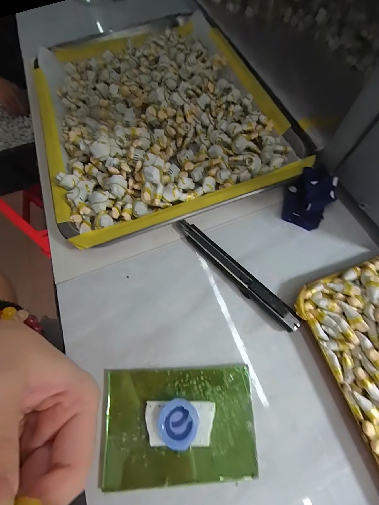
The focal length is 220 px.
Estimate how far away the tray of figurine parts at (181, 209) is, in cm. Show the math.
Endpoints: (52, 202), (290, 121)
Actual span ≈ 28.9 cm
Span in the image = sqrt((290 - 52)^2 + (202 - 121)^2) = 251 px
Depth = focal length * actual span / span in the image = 220 * 28.9 / 251 = 25.3 cm
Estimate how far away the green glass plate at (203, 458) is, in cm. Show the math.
Endpoints: (102, 430), (255, 430)
Actual span ≈ 10.5 cm
Span in the image = 255 - 102 = 153 px
Depth = focal length * actual span / span in the image = 220 * 10.5 / 153 = 15.1 cm
